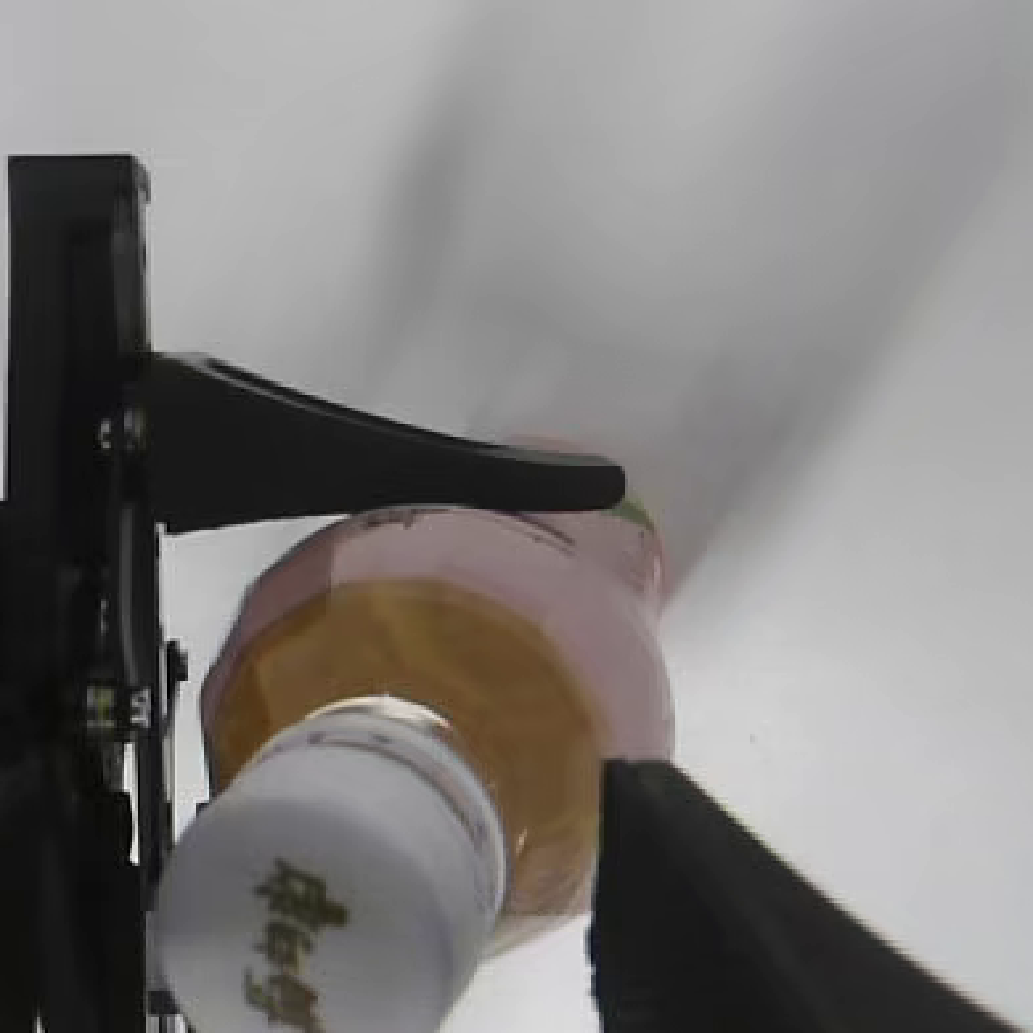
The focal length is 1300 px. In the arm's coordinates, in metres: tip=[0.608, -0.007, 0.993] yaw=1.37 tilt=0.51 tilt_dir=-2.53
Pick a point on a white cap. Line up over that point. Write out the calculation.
White cap: pixel (329, 901)
Going straight down, the gripper lands at: (319, 860)
Offset right in the image ~ 0.007 m
Offset up in the image ~ 0.001 m
Image right, in the arm's axes = (cos(yaw), sin(yaw)) = (cos(1.37), sin(1.37)) = (0.199, 0.980)
Image up, in the arm's axes = (-sin(yaw), cos(yaw)) = (-0.980, 0.199)
Move = offset right * image right + offset up * image up = 0.007 * (0.199, 0.980) + 0.001 * (-0.980, 0.199) = (0.000, 0.007) m
New position = tip + move = (0.608, -0.007) + (0.000, 0.007) = (0.608, 0.000) m
Distance to move = sqrt(0.000**2 + 0.007**2) = 0.007 m
Lined up before the move (within 0.02 m)? 0.007 < 0.02, so yes
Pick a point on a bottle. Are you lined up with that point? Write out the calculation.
Bottle: pixel (422, 689)
Going straight down, the gripper lands at: (319, 860)
Offset right in the image ~ 0.002 m
Offset up in the image ~ 0.012 m
Image right, in the arm's axes = (cos(yaw), sin(yaw)) = (cos(1.37), sin(1.37)) = (0.199, 0.980)
Image up, in the arm's axes = (-sin(yaw), cos(yaw)) = (-0.980, 0.199)
Move = offset right * image right + offset up * image up = 0.002 * (0.199, 0.980) + 0.012 * (-0.980, 0.199) = (-0.011, 0.004) m
New position = tip + move = (0.608, -0.007) + (-0.011, 0.004) = (0.597, -0.003) m
Distance to move = sqrt((-0.011)**2 + 0.004**2) = 0.012 m
Lined up (within 0.02 m)? 0.012 < 0.02, so yes
